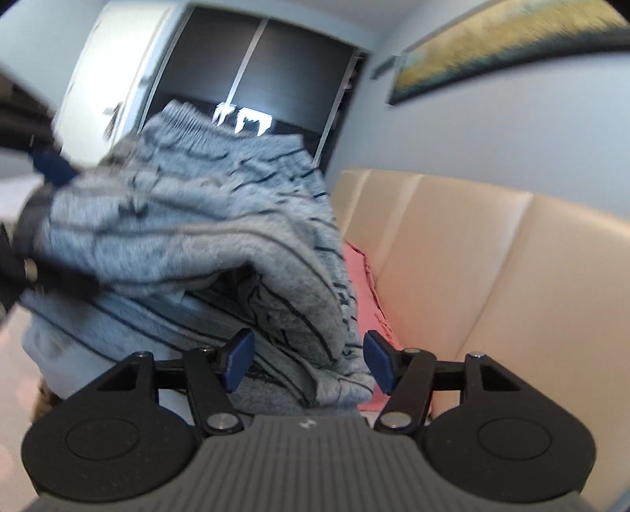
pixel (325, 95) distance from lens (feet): 7.4
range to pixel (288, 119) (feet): 7.5
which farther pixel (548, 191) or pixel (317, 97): pixel (317, 97)
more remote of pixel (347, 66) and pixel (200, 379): pixel (347, 66)
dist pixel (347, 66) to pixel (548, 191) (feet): 7.7
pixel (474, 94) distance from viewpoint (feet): 2.5
